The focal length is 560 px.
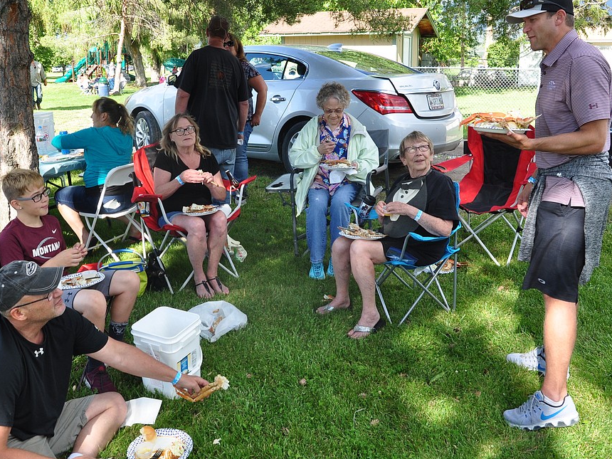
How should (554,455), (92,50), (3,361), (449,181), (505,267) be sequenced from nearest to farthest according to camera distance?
(3,361), (554,455), (449,181), (505,267), (92,50)

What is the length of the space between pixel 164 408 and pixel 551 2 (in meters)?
2.62

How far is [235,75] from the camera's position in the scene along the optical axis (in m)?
5.06

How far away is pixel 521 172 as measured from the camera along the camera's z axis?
4.78 metres

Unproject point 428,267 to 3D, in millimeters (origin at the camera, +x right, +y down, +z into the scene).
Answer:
(793, 247, 3647)

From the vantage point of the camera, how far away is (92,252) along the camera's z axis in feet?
16.5

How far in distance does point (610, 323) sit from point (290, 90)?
453cm

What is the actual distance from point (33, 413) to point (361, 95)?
502cm

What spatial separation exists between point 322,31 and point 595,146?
2334 centimetres

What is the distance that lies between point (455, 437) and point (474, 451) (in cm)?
11

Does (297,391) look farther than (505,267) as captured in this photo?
No

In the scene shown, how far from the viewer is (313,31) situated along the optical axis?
24.4 meters

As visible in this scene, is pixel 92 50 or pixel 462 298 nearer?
pixel 462 298

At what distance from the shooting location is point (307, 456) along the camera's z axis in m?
2.53

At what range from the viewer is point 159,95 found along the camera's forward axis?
25.8 ft

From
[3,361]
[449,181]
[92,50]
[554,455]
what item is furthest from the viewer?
[92,50]

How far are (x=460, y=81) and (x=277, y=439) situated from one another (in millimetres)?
19469

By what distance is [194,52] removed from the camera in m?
4.81

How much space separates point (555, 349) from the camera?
256cm

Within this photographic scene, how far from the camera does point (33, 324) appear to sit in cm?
204

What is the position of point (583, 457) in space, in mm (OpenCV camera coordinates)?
(1201, 987, 2476)

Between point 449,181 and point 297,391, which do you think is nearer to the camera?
point 297,391

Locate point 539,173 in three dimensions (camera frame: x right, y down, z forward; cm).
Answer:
(112, -27, 270)
